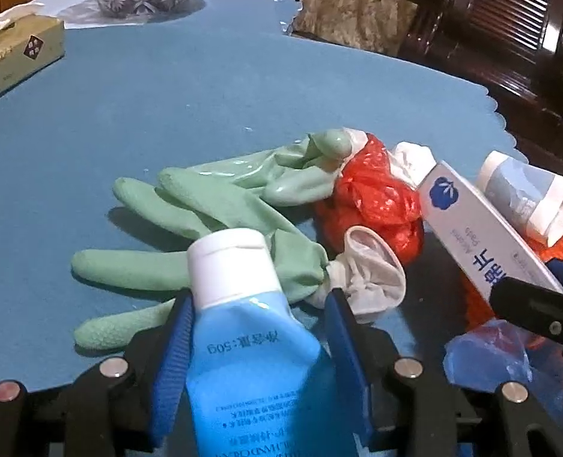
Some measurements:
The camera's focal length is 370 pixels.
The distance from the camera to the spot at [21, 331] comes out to 150 millimetres.
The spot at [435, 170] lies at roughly 187 millimetres from the camera.
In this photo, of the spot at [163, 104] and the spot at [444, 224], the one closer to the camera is the spot at [444, 224].
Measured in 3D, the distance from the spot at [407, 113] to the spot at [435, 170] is 209 millimetres.
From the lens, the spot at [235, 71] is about 369 millimetres away.
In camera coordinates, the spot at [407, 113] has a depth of 367 millimetres.
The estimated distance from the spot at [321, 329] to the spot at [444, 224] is 81 millimetres.
